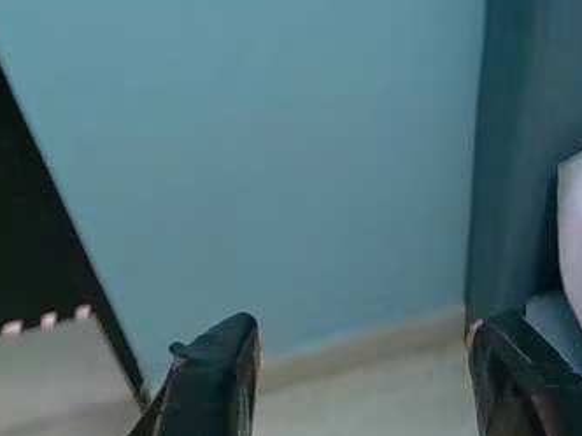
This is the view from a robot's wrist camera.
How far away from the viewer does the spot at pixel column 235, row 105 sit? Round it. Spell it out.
Sixty-seven centimetres
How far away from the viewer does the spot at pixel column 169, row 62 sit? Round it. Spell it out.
Sixty-two centimetres
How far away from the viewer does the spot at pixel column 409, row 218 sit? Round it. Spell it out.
Eighty-two centimetres
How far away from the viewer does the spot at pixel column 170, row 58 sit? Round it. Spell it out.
Sixty-two centimetres
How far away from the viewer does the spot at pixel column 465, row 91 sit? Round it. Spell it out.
Seventy-one centimetres
